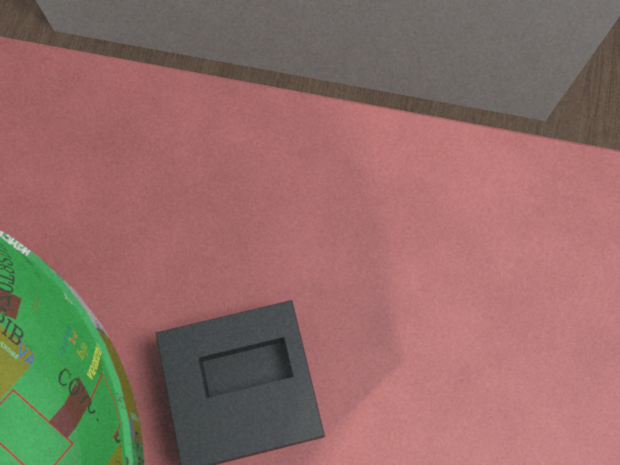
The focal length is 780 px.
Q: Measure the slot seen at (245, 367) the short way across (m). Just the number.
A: 0.019
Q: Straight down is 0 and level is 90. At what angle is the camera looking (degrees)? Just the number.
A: 16
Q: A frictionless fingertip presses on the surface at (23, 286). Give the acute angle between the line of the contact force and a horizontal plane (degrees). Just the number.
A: 30
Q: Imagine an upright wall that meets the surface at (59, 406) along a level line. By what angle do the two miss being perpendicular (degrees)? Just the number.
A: 1
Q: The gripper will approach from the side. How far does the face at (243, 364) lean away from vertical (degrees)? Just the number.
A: 90
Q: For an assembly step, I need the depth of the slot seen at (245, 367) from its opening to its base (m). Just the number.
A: 0.016
